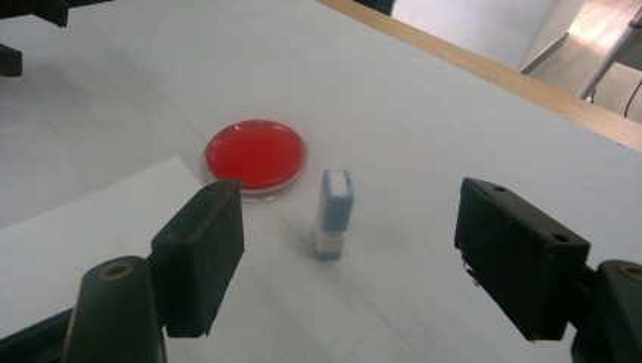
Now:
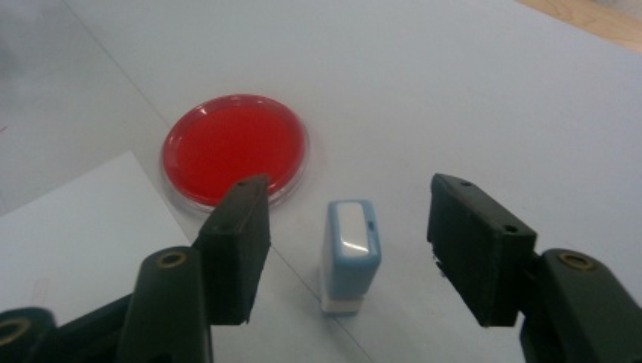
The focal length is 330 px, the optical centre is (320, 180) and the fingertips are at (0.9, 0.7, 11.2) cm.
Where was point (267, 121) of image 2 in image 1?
[275, 138]
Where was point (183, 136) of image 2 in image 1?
[219, 146]
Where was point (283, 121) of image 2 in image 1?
[288, 139]
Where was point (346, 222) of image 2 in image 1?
[334, 181]
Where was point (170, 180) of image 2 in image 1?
[212, 175]
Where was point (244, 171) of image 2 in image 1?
[261, 170]
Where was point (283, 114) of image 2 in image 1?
[288, 133]
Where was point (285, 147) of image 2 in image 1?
[289, 155]
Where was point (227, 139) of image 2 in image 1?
[249, 149]
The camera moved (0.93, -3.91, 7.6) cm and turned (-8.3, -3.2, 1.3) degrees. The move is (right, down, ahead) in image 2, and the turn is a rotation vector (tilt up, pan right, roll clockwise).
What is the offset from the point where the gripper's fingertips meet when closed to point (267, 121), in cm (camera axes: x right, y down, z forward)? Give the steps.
Same point in image 1: (275, 138)
Lens distortion: small
Corrected for the turn = (275, 138) rotated by (8.3, 3.2, -1.3) degrees = (291, 89)
Disparity in y = 89 - 121 = -32 px
Pixels from centre = 89 - 180 = -91 px
Depth = (focal length × move down - pixels from centre × move ahead) / disparity = (330 × (-3.91) - (-91) × 7.6) / (-32) = (-1290.3 - (-691.6)) / (-32) = -598.7 / (-32) = 18.7 cm
Right of the camera = (x - centre x) × depth / focal length = (267 - 320) × 18.7 / 330 = -3.0 cm
Down from the camera = (y - centre y) × depth / focal length = (121 - 180) × 18.7 / 330 = -3.3 cm
Offset = (right, down, depth) - fingertips = (-3.0, -3.3, 18.7) - (0.9, 0.7, 11.2) = (-3.9, -4.0, 7.5) cm
Between the fingers? no
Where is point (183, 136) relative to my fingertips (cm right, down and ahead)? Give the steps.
Same point in image 1: (219, 146)
Lens distortion: small
Corrected for the turn = (219, 146) rotated by (8.3, 3.2, -1.3) degrees = (235, 100)
Disparity in x = 235 - 183 = 52 px
Pixels from centre = 235 - 320 = -85 px
Depth = (focal length × move right - pixels from centre × move ahead) / disparity = (330 × 0.93 - (-85) × 7.6) / 52 = (306.9 - (-646)) / 52 = 952.9 / 52 = 18.3 cm
Right of the camera = (x - centre x) × depth / focal length = (183 - 320) × 18.3 / 330 = -7.6 cm
Down from the camera = (y - centre y) × depth / focal length = (136 - 180) × 18.3 / 330 = -2.4 cm
Offset = (right, down, depth) - fingertips = (-7.6, -2.4, 18.3) - (0.9, 0.7, 11.2) = (-8.5, -3.1, 7.1) cm
Between the fingers? no
